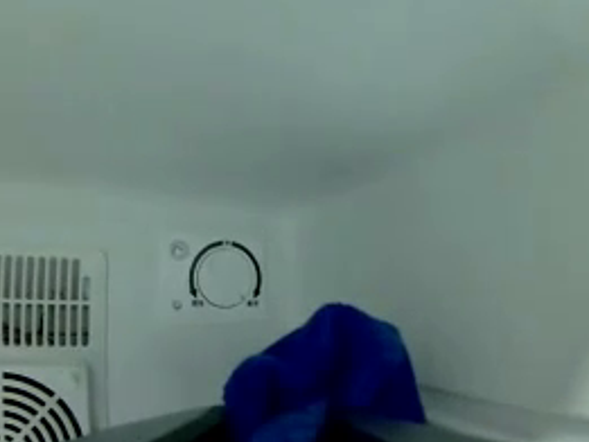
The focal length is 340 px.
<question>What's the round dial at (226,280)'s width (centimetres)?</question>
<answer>4.3 cm</answer>
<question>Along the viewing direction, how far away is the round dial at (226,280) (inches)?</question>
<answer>7.9 in</answer>
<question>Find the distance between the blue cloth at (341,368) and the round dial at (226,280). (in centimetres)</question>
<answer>10.8 cm</answer>
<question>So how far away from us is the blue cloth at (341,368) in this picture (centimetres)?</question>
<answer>10.6 cm</answer>
